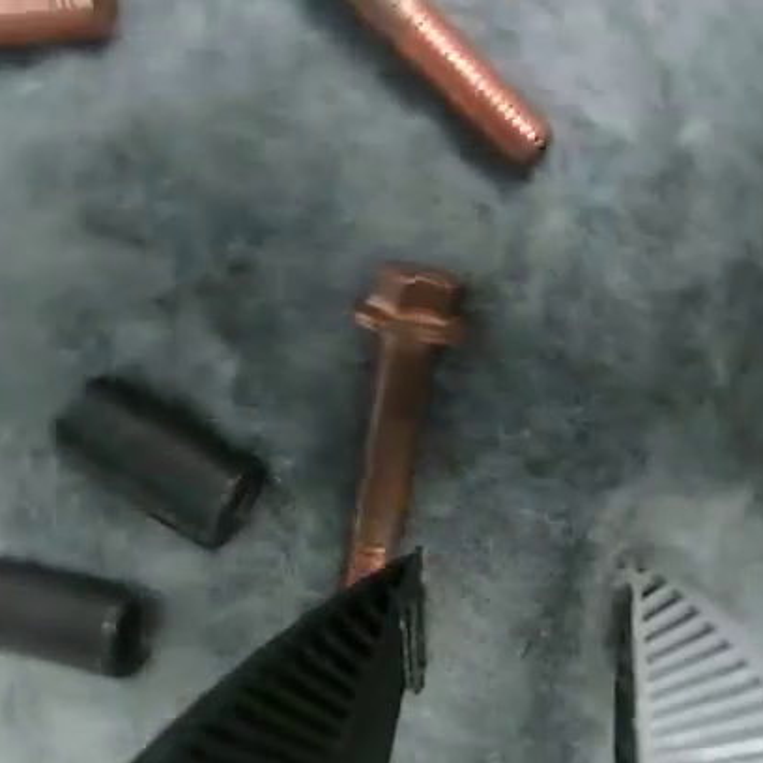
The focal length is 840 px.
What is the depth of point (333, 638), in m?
0.11
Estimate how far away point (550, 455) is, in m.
0.14
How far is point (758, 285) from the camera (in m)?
0.13
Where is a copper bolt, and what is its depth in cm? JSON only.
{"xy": [410, 309], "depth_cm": 13.3}
